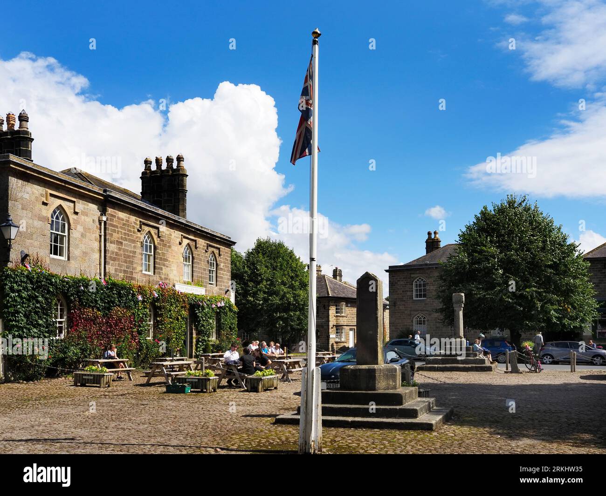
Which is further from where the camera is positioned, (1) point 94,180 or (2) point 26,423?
(1) point 94,180

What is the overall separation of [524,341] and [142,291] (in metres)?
29.0

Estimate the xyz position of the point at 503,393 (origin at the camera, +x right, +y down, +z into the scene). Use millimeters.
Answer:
(5738, 4169, 16562)

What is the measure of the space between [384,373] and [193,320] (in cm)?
2072

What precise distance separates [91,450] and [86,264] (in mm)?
16068

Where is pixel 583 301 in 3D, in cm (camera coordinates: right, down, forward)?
(1709, 327, 3522)

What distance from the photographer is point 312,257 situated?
27.5 ft

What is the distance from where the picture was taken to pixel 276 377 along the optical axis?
1702 centimetres

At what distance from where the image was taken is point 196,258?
103 ft

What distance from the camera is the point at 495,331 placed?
1710 inches

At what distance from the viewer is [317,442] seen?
780 cm

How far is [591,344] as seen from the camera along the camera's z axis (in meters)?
34.3

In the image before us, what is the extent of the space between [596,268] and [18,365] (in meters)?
38.6

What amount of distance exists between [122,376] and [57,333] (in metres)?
2.81

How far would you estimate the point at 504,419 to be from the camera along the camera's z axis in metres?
11.2

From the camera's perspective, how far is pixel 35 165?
66.1 feet

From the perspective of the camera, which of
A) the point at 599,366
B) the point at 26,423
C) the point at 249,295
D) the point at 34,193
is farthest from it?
the point at 249,295

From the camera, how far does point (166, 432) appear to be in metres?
9.39

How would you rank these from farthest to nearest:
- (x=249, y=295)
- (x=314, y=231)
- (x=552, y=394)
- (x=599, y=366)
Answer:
(x=249, y=295) > (x=599, y=366) > (x=552, y=394) > (x=314, y=231)

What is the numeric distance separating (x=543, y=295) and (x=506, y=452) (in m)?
28.5

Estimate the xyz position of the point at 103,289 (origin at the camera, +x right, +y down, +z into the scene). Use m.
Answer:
(-7.94, 1.67, 22.98)

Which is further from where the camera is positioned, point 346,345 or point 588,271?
point 346,345

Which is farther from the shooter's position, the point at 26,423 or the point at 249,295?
the point at 249,295
